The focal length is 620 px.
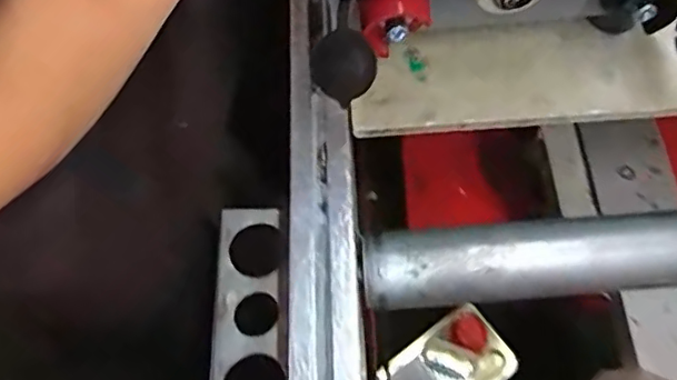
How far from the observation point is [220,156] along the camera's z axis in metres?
0.555

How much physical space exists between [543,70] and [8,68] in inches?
12.78

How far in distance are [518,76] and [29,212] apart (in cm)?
35.7

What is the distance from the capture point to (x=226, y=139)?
55.8 centimetres

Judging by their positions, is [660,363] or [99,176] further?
[660,363]

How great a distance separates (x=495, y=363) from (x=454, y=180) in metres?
0.246

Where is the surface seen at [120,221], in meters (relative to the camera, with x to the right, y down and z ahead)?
(-0.169, 0.023, 0.496)

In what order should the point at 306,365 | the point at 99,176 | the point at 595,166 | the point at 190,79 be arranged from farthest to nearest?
1. the point at 595,166
2. the point at 190,79
3. the point at 99,176
4. the point at 306,365

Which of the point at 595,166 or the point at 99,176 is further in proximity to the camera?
the point at 595,166

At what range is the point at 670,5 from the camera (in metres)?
0.349

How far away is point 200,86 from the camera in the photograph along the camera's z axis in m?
0.551

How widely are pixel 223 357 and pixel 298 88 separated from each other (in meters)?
0.185

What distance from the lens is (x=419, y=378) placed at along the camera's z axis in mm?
817

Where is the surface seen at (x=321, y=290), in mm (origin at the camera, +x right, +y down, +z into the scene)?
(-9, 58, 374)

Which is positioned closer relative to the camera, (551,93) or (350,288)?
(350,288)

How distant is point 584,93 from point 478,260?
13.9 centimetres

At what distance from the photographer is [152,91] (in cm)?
53.2

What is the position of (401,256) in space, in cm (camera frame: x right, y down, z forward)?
(4.0, 4.0, 38.9)

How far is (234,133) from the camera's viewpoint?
22.11 inches

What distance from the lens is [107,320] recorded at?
1.489 ft

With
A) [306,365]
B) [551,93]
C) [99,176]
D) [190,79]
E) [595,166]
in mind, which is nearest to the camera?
[306,365]

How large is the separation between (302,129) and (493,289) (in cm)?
16.2

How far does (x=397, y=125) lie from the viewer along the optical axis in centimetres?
41.7
